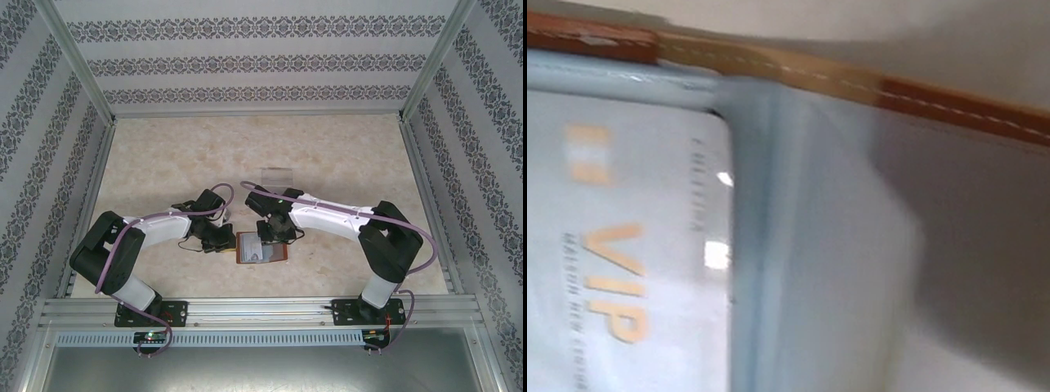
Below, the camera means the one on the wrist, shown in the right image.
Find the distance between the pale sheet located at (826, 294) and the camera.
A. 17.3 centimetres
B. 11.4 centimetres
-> B
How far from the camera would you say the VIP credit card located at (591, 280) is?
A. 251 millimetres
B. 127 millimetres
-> B
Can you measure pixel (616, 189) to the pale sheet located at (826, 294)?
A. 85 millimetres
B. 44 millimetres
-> B
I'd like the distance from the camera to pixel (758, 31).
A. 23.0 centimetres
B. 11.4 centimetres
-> B
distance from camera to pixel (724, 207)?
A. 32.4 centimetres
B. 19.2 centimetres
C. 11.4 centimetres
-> C
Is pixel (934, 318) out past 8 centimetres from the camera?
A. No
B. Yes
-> B
